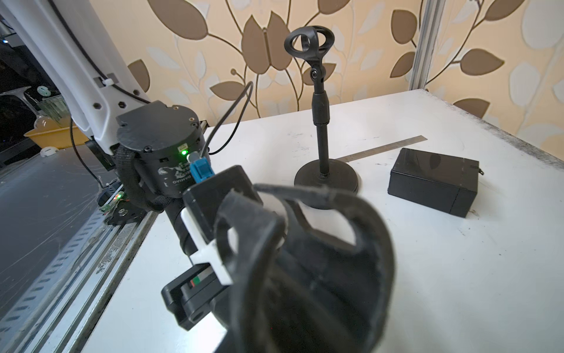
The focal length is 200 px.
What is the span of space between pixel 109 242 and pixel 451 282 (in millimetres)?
494

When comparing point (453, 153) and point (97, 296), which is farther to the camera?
point (453, 153)

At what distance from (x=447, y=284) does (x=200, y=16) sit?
0.727 meters

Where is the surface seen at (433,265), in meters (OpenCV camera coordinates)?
(0.171, 0.101, 0.230)

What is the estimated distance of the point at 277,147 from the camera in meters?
0.487

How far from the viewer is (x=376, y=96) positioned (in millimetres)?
672

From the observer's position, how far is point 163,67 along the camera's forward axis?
599 millimetres

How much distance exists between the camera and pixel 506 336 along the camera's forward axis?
17.6 centimetres

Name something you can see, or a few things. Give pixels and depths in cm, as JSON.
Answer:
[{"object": "black box", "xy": [433, 180], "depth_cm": 26.9}, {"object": "complete microphone stand", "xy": [323, 137], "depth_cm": 31.0}, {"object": "steel ruler", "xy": [381, 150], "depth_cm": 41.2}]

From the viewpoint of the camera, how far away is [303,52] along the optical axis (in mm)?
246

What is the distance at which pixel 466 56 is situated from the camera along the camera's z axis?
47.5cm

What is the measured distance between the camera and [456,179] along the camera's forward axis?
0.866ft

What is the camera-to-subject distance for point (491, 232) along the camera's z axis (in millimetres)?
247

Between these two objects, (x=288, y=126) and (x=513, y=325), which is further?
(x=288, y=126)

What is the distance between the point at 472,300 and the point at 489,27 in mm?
518

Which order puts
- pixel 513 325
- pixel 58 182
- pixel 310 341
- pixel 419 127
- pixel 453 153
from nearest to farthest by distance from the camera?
pixel 310 341 < pixel 513 325 < pixel 453 153 < pixel 419 127 < pixel 58 182

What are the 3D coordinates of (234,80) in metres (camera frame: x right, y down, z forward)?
(-0.166, -0.275, 0.629)

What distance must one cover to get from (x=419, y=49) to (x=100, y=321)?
879mm
